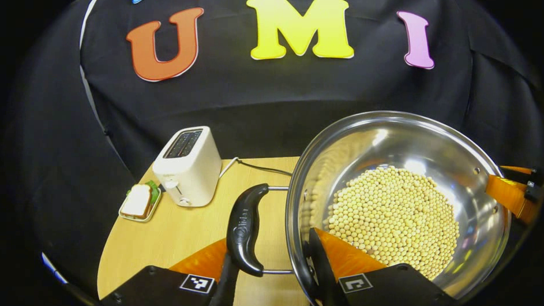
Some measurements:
Looking through the camera, pixel (x=295, y=35) is about 16 inches away.
Pixel (x=404, y=107) appears at a camera distance of 22 inches.
The camera sees pixel (x=139, y=124) at a depth of 22 inches.
Between pixel (x=264, y=131) and pixel (x=295, y=35), the distance is 14 inches.
Between pixel (x=264, y=131) and pixel (x=202, y=90), the nearer to the camera turns out to be pixel (x=202, y=90).
